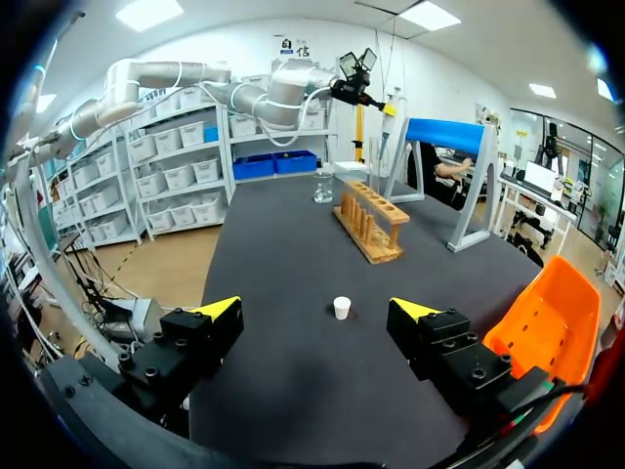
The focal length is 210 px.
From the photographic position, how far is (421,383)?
155 millimetres

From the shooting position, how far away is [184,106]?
151.0 cm

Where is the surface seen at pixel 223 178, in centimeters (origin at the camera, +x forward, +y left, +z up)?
(201.2, 100.4, 54.1)

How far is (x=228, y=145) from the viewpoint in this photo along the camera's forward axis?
5.778 feet

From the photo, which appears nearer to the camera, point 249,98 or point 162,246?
point 249,98

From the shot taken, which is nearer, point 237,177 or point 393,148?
point 237,177

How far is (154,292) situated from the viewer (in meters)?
1.221

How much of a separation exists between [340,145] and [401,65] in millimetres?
1707

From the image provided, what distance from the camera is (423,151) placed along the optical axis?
5.312 ft

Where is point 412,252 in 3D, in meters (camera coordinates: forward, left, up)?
(0.376, -0.191, -0.047)

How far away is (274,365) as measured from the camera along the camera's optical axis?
0.635ft

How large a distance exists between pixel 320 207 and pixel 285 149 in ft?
6.915

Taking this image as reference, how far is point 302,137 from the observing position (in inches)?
95.45

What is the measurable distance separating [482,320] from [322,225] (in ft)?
1.309

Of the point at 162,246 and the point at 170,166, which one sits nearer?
the point at 162,246

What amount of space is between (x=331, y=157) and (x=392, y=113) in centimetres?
203.9

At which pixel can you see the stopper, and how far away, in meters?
(342, 309), 0.241 meters

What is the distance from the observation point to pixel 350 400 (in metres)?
0.153
